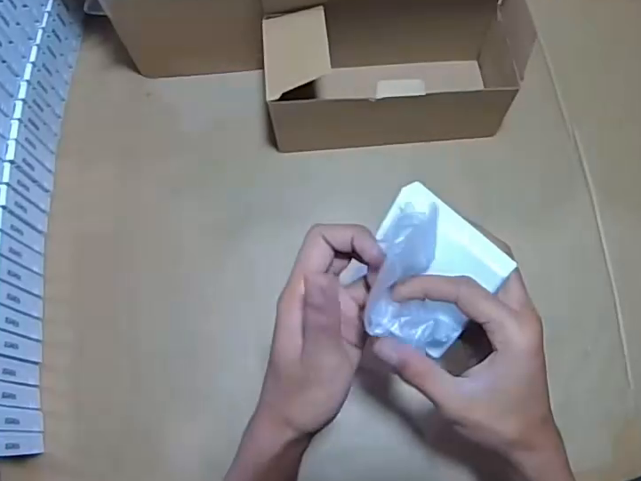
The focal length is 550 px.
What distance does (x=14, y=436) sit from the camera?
0.39 meters

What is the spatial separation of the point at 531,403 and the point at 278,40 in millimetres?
342

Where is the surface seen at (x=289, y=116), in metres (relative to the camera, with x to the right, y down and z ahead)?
(-0.029, -0.113, 0.493)

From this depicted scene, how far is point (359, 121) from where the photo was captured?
0.49m

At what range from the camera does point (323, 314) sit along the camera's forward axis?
0.896ft

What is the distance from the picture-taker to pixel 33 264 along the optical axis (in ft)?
1.56

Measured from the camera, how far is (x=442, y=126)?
0.49 m

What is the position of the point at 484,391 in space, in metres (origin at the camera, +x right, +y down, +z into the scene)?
(0.094, 0.090, 0.302)

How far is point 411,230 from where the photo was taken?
11.23 inches

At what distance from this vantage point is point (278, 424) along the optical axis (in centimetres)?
31.3

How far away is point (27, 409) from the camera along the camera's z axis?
1.425 feet

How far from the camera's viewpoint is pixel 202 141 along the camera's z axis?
1.765 feet

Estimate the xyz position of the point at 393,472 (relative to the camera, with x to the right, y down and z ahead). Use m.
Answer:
(0.060, 0.198, 0.431)
